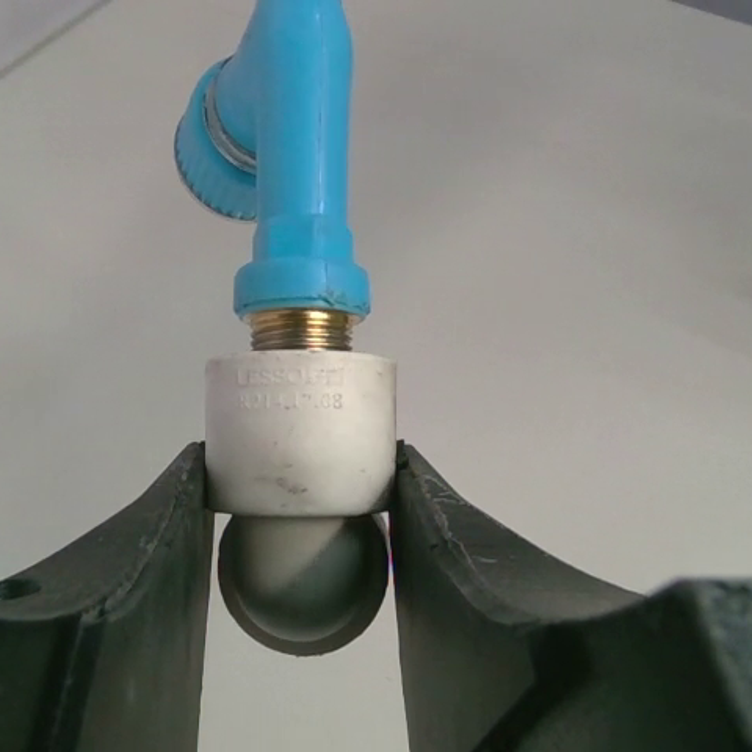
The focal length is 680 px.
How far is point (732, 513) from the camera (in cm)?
37.2
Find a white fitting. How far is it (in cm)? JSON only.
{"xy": [300, 431], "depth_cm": 11.9}
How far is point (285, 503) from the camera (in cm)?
11.8
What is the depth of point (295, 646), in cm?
12.3
